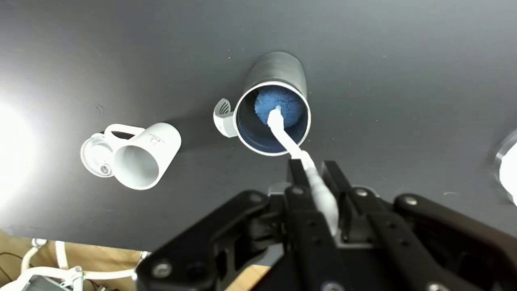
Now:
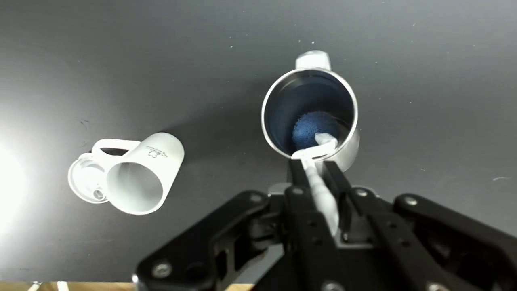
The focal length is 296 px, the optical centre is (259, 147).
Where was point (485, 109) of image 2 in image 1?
[439, 133]
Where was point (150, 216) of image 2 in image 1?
[147, 191]
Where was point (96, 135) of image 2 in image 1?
[109, 119]
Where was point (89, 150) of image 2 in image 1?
[101, 131]
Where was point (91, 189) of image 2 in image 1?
[99, 165]
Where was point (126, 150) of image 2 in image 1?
[132, 135]
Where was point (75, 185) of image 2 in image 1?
[85, 160]
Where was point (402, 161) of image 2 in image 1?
[366, 169]
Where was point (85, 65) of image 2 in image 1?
[105, 59]
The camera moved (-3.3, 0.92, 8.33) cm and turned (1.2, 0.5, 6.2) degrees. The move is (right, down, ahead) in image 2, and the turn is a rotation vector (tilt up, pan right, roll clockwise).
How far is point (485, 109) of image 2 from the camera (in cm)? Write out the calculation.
Same point in image 1: (439, 133)
Lens distortion: small
With the camera's turn undone = (439, 133) rotated by (-1.2, -0.5, -6.2) degrees = (433, 120)
Parallax in x = 433 - 485 = -52 px
Pixels from centre = 433 - 259 = 174 px
Depth = (focal length · move right - pixels from centre · move ahead) / parallax = (296 · (-3.3) - 174 · 8.33) / (-52) = (-976.8 - 1449.42) / (-52) = -2426.22 / (-52) = 46.7 cm
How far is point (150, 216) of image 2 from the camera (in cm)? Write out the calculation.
Same point in image 1: (147, 191)
Lens distortion: small
With the camera's turn undone = (147, 191) rotated by (-1.2, -0.5, -6.2) degrees = (149, 210)
Parallax in y = 210 - 216 = -6 px, too small to triangulate
Estimated depth ≈ 56.9 cm
